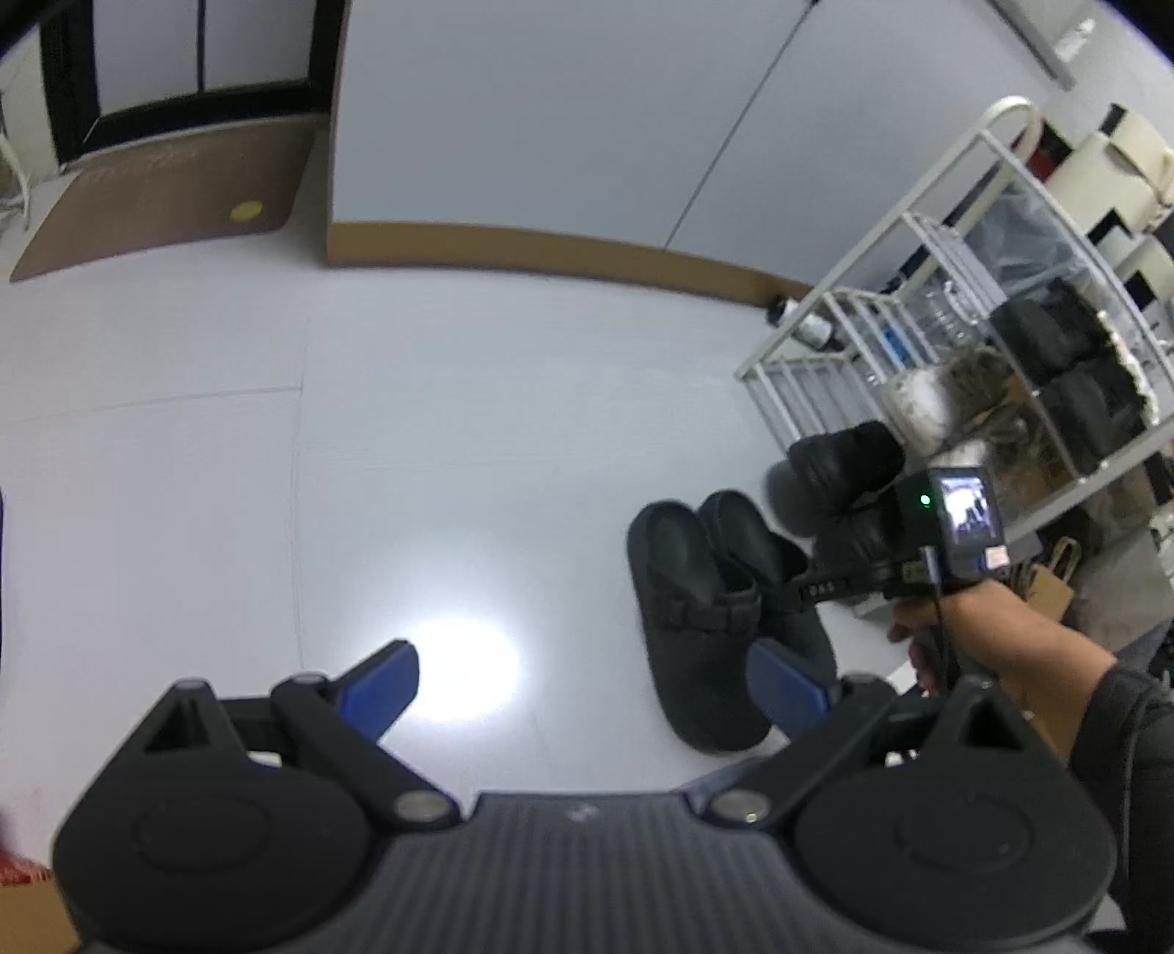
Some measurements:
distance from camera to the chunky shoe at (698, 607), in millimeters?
About 529 mm.
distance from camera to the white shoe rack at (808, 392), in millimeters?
About 859 mm.
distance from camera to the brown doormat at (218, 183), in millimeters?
About 661 mm.
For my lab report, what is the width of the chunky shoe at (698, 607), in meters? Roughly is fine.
About 0.12 m.
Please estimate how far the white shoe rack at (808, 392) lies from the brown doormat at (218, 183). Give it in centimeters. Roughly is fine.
About 112 cm.
